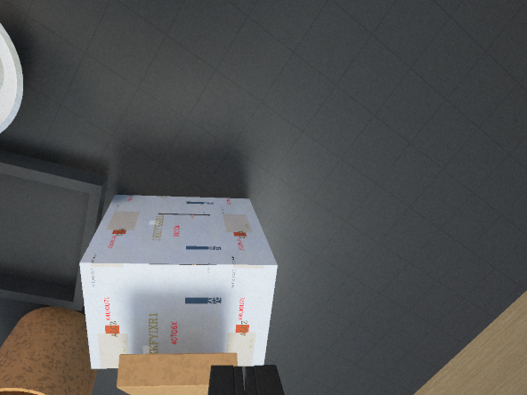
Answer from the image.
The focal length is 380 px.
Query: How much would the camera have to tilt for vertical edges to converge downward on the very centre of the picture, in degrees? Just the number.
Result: 22
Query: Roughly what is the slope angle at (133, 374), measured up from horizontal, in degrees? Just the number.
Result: 51
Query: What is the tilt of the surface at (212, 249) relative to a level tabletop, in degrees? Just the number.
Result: 90
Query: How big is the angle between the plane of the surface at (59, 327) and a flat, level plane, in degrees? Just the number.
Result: 89
